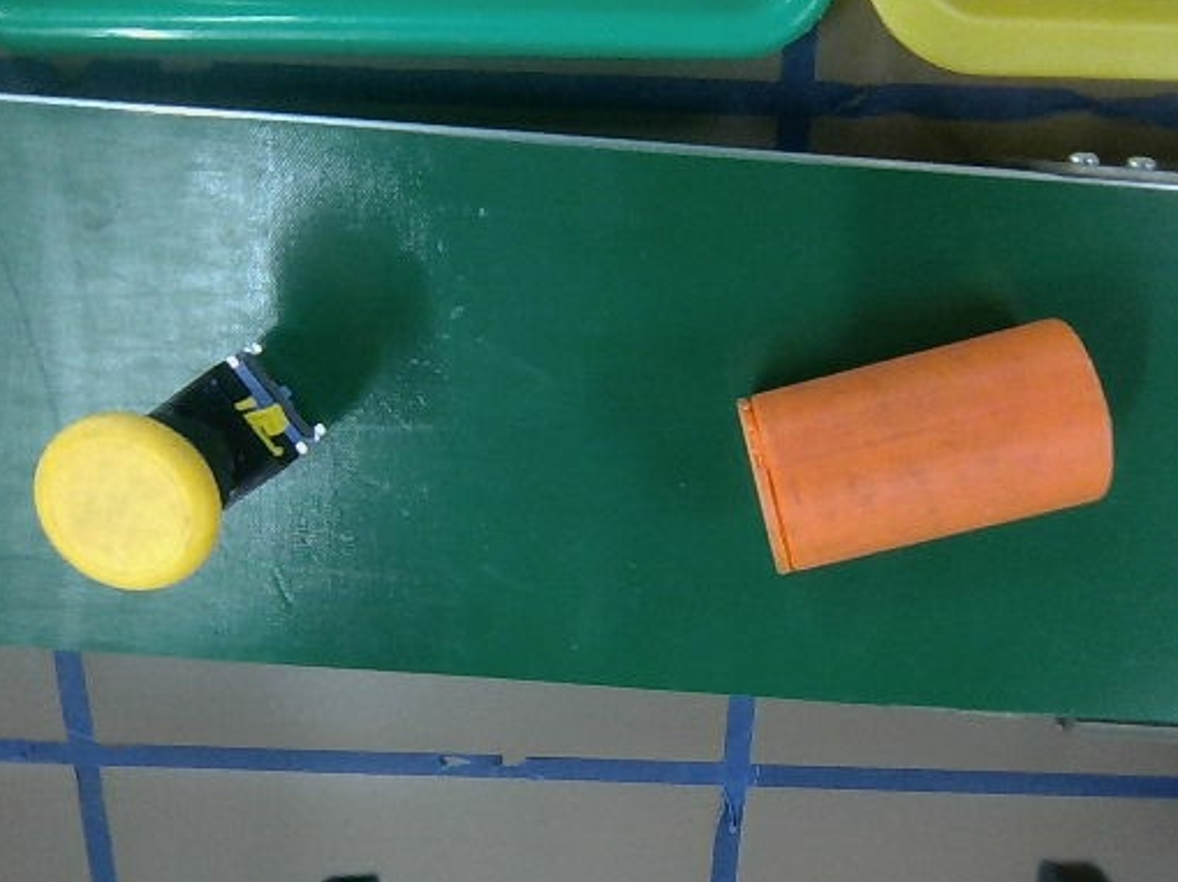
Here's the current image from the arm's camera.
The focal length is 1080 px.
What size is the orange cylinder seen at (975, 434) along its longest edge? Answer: 8.4 cm
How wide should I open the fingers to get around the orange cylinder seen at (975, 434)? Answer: 4.5 cm
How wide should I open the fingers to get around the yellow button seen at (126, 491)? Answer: 3.9 cm
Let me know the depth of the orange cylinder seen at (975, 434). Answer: 25.9 cm
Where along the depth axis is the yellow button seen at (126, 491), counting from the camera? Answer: 22.7 cm
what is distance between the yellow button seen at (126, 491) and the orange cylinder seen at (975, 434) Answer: 19.3 cm
